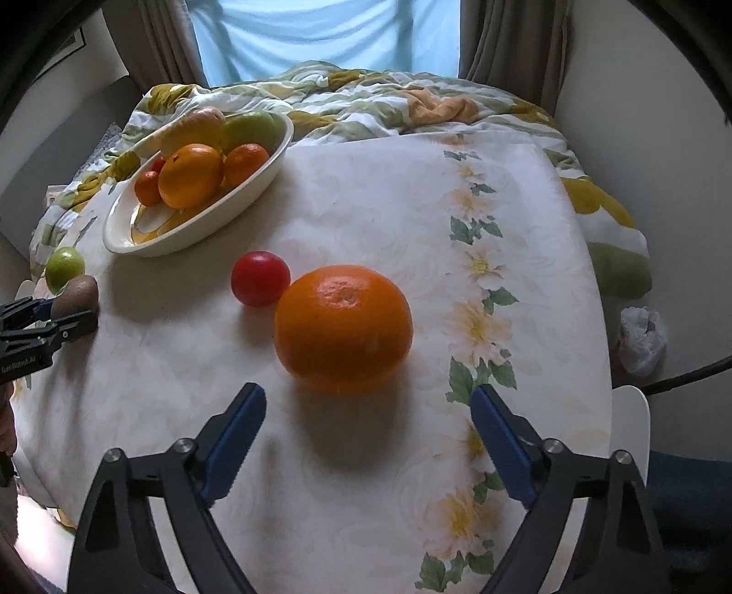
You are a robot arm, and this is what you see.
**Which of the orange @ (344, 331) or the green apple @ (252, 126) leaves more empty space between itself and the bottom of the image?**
The green apple.

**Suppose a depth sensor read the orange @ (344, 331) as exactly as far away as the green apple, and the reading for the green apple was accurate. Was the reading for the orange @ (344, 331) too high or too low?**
Too high.

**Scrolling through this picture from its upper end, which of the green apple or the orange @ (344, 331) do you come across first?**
The green apple.

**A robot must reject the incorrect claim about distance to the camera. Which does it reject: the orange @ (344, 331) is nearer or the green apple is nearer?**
The green apple is nearer.

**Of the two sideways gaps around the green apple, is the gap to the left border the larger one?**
No.

